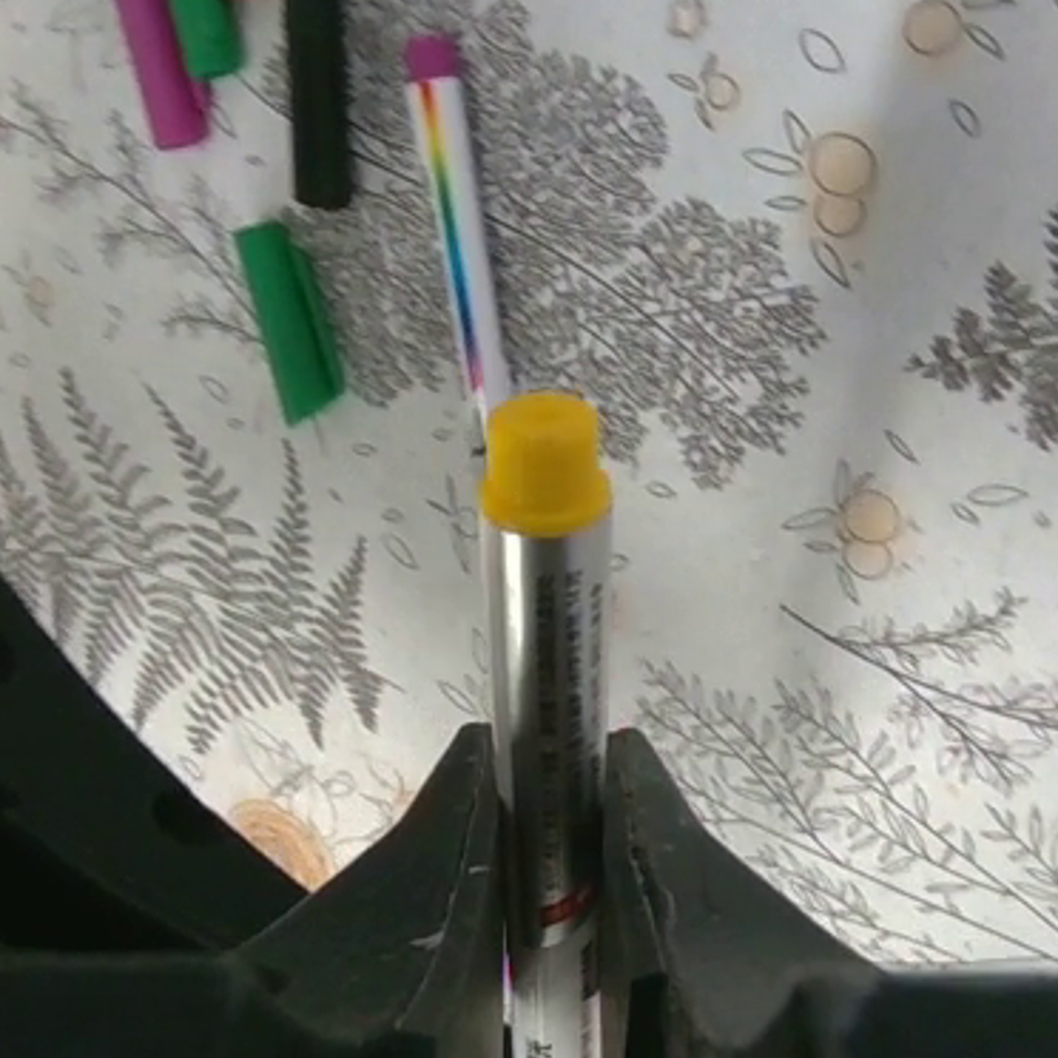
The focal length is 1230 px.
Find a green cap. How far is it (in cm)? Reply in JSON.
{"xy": [288, 300], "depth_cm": 25.5}
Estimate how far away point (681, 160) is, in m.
0.21
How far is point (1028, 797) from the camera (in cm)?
22.1
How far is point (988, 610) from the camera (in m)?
0.21
